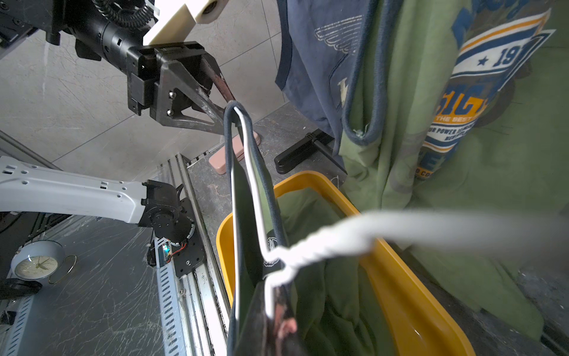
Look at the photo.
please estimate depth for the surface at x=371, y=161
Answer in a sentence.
The surface at x=371, y=161 sits 228 mm from the camera.
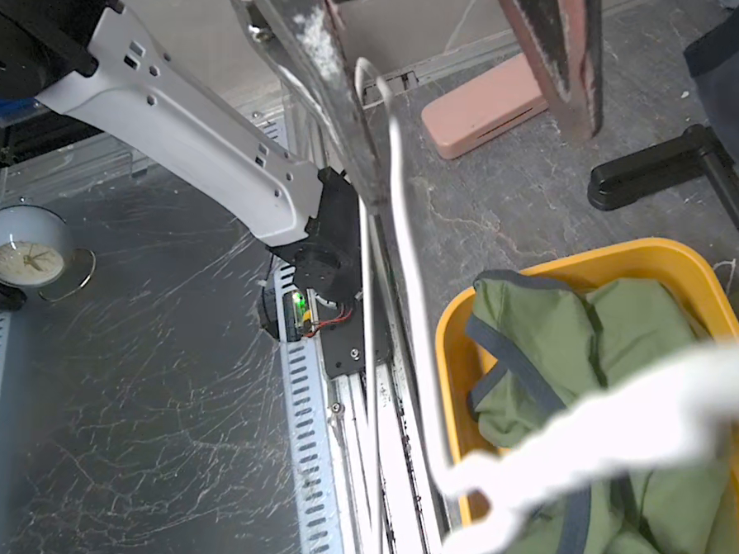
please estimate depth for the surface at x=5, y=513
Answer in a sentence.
The surface at x=5, y=513 sits 647 mm from the camera.
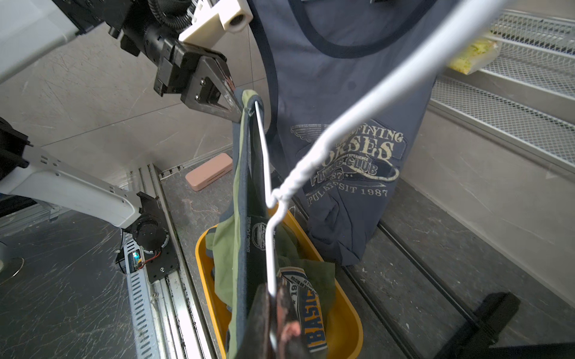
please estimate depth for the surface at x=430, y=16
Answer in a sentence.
The surface at x=430, y=16 sits 278 mm from the camera.
